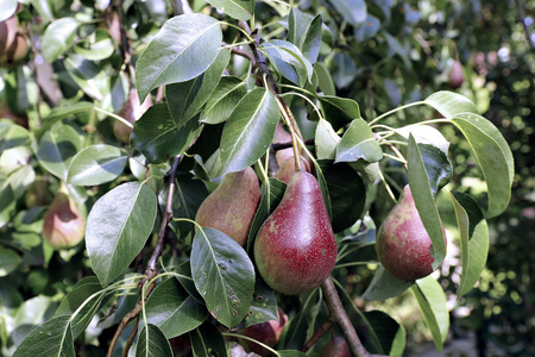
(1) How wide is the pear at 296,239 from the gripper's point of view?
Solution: 5.9 cm
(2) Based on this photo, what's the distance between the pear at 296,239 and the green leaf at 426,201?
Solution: 10.0 cm
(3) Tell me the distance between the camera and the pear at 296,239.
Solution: 57.1 cm
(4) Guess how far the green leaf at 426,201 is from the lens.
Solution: 54.4 cm
